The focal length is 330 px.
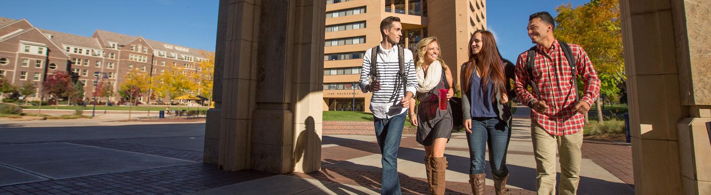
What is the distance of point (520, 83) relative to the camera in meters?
3.10

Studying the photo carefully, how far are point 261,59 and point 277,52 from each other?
1.23 ft

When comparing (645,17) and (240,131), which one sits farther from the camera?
(240,131)

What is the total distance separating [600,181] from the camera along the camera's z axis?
4.52 m

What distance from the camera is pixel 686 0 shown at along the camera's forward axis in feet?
8.21

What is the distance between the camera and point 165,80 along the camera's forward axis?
33.8 meters

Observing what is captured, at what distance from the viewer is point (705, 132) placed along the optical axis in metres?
2.34

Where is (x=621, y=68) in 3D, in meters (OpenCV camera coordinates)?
(14.76, -1.59, 18.09)

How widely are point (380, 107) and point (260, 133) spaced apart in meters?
2.83

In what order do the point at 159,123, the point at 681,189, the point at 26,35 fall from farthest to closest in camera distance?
the point at 26,35
the point at 159,123
the point at 681,189

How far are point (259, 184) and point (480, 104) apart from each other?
2.75m

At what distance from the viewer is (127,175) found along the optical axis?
177 inches

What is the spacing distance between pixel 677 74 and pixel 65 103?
277 ft

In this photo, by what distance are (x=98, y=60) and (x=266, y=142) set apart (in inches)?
3825

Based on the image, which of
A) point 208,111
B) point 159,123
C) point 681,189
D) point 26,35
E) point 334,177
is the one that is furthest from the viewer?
point 26,35

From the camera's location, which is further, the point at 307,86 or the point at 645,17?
the point at 307,86

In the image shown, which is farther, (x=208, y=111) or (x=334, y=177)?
(x=208, y=111)

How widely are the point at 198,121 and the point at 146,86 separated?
14.5 m

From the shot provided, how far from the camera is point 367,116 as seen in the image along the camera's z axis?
26984 mm

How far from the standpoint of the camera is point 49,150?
22.5 ft

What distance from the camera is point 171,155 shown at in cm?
666

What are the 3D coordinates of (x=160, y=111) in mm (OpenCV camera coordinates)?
(-17996, 1293, 30156)

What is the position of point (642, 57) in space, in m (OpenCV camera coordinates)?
(2.50, -0.35, 2.84)
